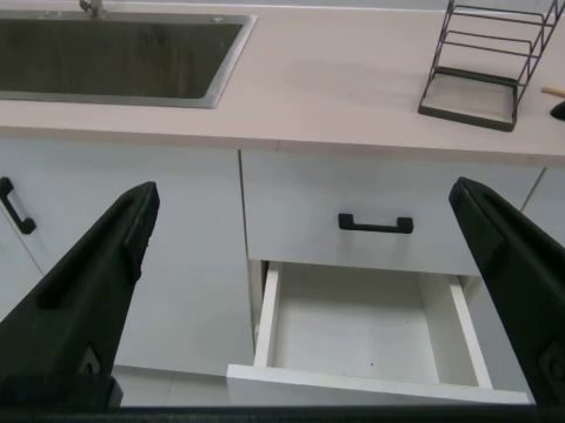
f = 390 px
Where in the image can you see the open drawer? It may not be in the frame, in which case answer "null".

(364, 341)

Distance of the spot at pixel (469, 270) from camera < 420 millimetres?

no

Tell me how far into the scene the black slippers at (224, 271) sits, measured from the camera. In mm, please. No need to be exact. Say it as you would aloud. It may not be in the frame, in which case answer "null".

null

